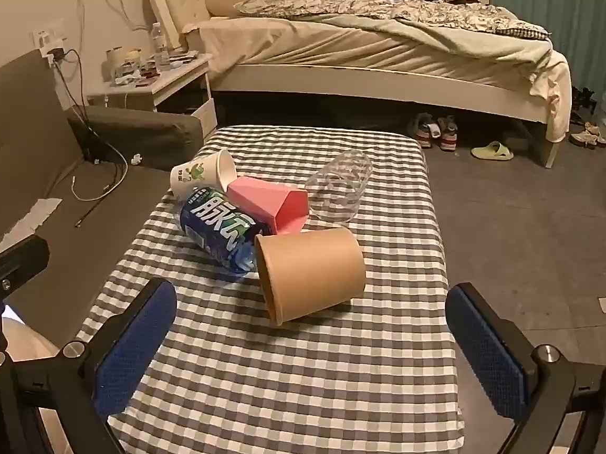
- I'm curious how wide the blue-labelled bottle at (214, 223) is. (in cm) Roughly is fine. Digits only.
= 6
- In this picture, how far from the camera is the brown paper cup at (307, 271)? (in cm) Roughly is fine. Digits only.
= 27
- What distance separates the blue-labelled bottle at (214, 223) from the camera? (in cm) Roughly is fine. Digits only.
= 33
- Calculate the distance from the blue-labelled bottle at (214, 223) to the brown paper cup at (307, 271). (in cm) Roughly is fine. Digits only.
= 12
